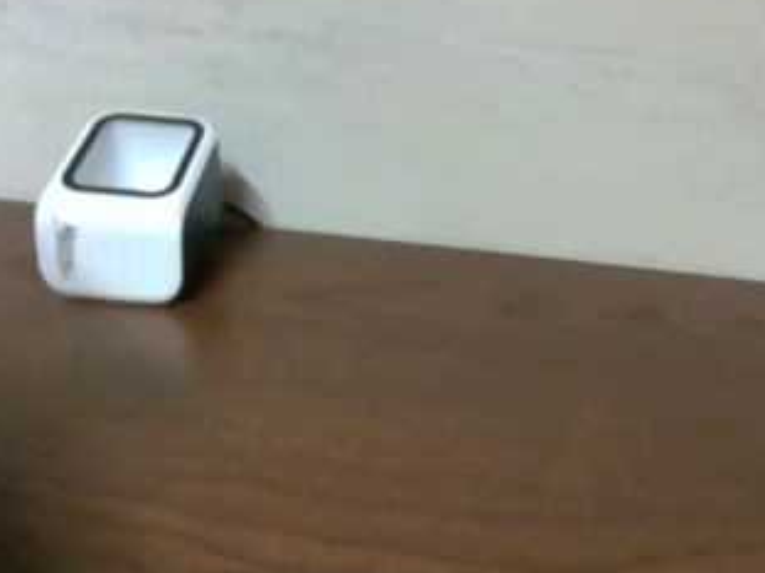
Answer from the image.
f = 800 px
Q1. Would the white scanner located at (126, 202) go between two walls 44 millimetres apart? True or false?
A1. false

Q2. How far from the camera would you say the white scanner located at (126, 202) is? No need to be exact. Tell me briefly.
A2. The white scanner located at (126, 202) sits 46 centimetres from the camera.

